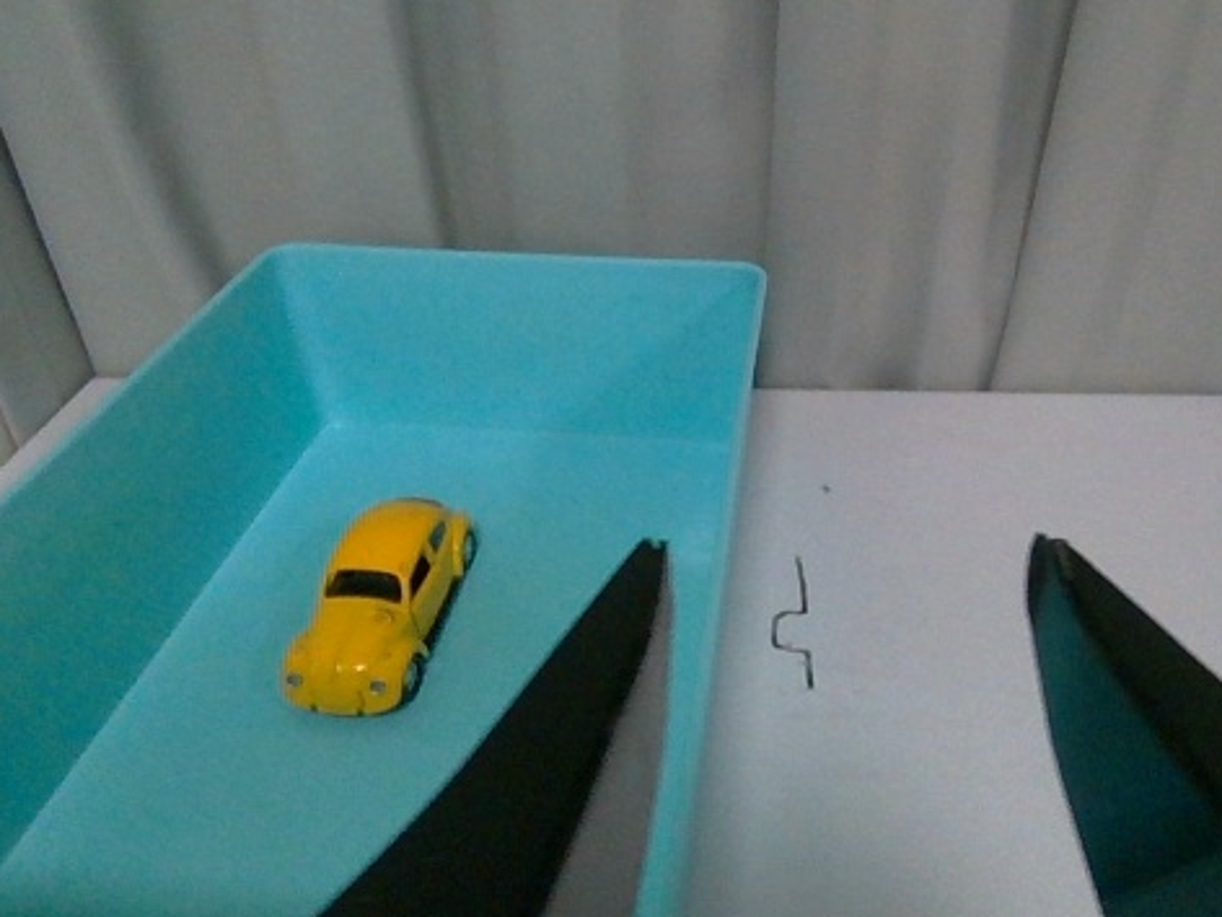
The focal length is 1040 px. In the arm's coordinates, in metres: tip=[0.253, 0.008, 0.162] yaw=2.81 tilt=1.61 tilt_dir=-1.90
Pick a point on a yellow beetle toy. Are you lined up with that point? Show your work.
Yellow beetle toy: pixel (381, 604)
Going straight down, the gripper lands: below the picture
Error right in the picture ~ -0.139 m
Error up in the picture ~ 0.212 m
Picture right, in the arm's axes = (cos(yaw), sin(yaw)) = (cos(2.81), sin(2.81)) = (-0.946, 0.326)
Picture up, in the arm's axes = (-sin(yaw), cos(yaw)) = (-0.326, -0.946)
Move = error right * picture right + error up * picture up = -0.139 * (-0.946, 0.326) + 0.212 * (-0.326, -0.946) = (0.062, -0.246) m
New position = tip + move = (0.253, 0.008) + (0.062, -0.246) = (0.315, -0.238) m
Distance to move = sqrt(0.062**2 + (-0.246)**2) = 0.254 m
Lined up (within 0.02 m)? 0.254 >= 0.02, so no
